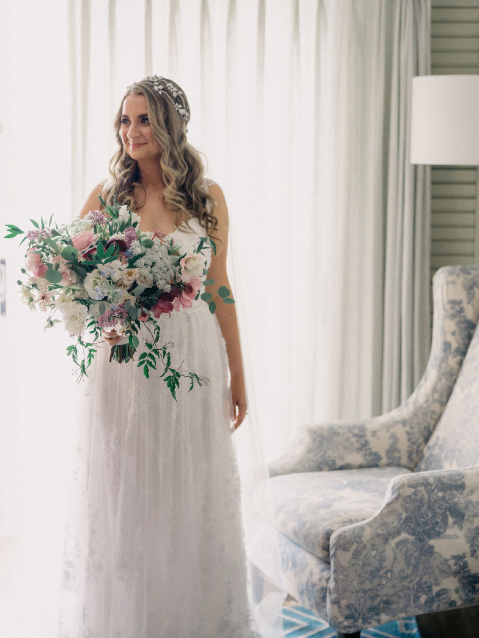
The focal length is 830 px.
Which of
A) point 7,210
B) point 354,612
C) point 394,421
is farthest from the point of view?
point 7,210

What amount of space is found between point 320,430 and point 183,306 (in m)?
0.99

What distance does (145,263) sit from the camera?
215cm

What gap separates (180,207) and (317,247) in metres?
1.16

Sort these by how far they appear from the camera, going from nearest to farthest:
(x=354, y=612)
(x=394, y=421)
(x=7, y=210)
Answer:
(x=354, y=612) < (x=394, y=421) < (x=7, y=210)

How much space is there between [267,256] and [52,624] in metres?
1.65

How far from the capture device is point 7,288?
3717 millimetres

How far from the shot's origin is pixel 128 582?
2.41m

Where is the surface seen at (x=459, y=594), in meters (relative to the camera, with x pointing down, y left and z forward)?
(0.80, -0.64, 2.43)

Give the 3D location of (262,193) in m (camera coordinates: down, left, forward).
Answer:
(-0.52, -0.09, 3.44)

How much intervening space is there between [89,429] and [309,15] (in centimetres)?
199

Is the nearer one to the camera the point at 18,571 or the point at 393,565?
the point at 393,565

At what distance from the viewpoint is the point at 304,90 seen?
3454mm

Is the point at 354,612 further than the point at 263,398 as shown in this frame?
No

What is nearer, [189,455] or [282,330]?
[189,455]

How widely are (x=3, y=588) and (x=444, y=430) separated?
1.77 metres

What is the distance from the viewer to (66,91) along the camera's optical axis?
11.9 ft

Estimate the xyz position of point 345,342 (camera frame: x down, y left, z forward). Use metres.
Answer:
(0.10, -0.45, 3.53)

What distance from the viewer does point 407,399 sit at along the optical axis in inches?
130

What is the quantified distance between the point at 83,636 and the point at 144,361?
86 centimetres

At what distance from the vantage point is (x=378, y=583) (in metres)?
2.35

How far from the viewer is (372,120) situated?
3.41 m

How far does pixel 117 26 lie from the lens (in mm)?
3376
